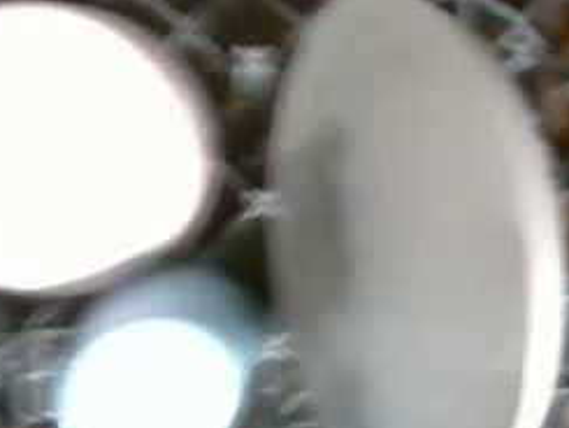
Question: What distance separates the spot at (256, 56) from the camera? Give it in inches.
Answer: 14.0

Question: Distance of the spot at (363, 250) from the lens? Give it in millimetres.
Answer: 292

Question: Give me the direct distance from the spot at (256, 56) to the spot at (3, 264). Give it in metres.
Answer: 0.144

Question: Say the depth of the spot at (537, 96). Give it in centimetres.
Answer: 36.9

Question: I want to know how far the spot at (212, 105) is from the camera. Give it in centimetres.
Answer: 36.6

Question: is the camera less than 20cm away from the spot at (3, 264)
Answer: No.

